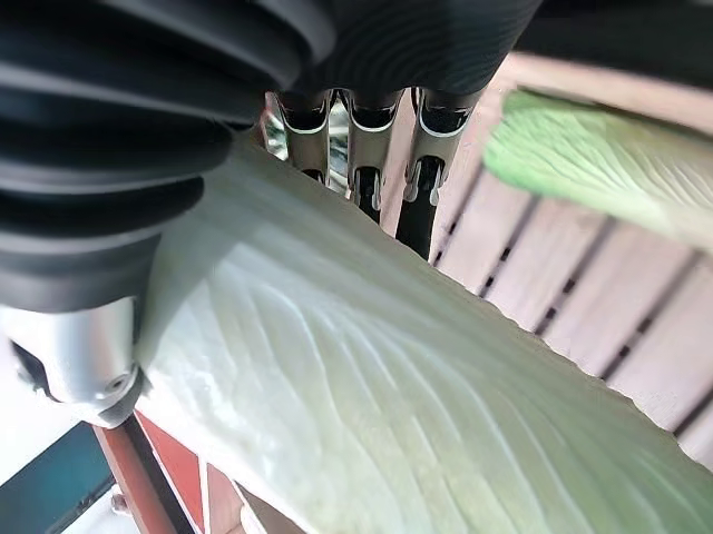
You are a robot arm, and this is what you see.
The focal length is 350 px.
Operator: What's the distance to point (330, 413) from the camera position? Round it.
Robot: 7 centimetres
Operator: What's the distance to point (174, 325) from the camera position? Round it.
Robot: 7 centimetres
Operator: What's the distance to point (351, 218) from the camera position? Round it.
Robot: 9 centimetres
